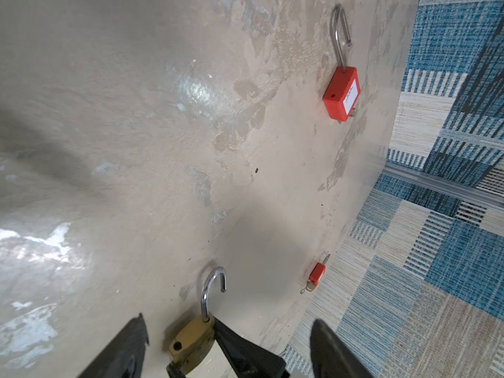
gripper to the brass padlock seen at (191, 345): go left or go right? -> Left
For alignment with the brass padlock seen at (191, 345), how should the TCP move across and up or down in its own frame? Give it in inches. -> Left: 1 in, then down: 4 in
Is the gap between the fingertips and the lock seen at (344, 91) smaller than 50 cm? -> Yes
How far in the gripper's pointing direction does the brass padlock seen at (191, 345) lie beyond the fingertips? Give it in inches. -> 3 in
